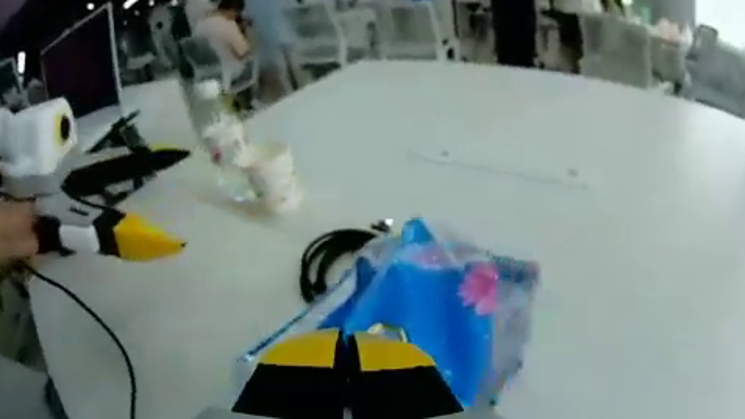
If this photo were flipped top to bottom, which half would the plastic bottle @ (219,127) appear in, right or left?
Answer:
left
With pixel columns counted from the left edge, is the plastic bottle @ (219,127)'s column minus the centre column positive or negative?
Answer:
negative
